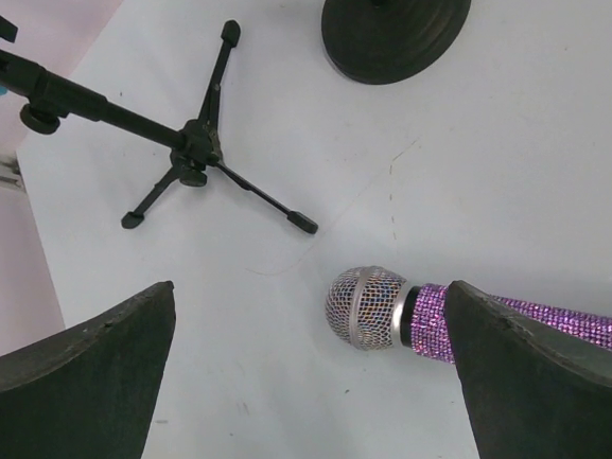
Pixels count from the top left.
What's the z-distance of the point at (314, 280) from the camera? 0.327 m
Distance between the point at (66, 237) and the point at (606, 9) please 0.524 m
Need to know the nearer one: the point at (408, 22) or the point at (291, 56). The point at (408, 22)
Report the depth value at the point at (66, 237). 0.510 m
For the log: distance between the point at (314, 280) and the point at (408, 22)? 0.187 m
Of the point at (606, 9) and the point at (75, 200), which one is farther from the camera? The point at (75, 200)
I want to know how far the point at (511, 106) is from the camera. 0.273 m
Tell me the distance between the point at (75, 200) and the point at (291, 56). 0.301 m
